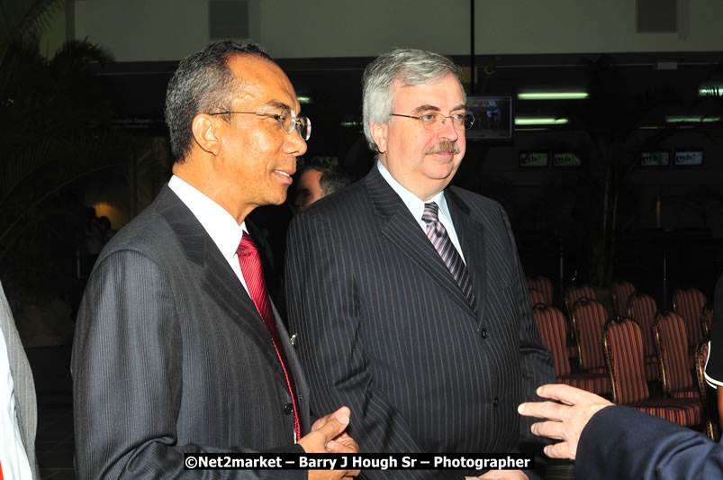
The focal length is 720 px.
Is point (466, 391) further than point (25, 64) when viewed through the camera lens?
No

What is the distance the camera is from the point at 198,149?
1.49 metres

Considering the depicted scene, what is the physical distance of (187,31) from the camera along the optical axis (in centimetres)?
952

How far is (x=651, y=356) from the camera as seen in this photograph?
596 centimetres

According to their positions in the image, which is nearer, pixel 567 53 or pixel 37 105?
pixel 37 105

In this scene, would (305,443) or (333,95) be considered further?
(333,95)

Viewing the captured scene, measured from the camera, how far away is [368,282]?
1.83 metres

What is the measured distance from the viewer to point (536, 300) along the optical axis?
21.8 feet

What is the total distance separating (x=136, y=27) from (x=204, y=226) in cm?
900

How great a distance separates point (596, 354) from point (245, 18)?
6.33 metres

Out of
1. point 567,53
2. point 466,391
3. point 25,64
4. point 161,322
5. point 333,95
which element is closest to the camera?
point 161,322

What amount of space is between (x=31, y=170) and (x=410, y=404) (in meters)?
5.58

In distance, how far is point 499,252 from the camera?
2056 millimetres

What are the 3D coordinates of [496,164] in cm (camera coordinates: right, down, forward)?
(394, -221, 2096)

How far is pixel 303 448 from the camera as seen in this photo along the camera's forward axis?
1.31 meters

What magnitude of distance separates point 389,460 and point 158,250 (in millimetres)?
713

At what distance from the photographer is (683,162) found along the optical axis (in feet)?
65.9

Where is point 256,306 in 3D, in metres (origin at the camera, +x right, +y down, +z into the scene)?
(-0.22, 0.14, 1.48)

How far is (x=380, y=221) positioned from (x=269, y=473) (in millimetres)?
860

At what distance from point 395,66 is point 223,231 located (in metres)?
0.77

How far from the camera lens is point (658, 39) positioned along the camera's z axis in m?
9.50

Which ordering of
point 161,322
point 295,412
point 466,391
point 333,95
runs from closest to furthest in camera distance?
1. point 161,322
2. point 295,412
3. point 466,391
4. point 333,95

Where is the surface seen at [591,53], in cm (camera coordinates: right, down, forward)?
(313, -254, 978)
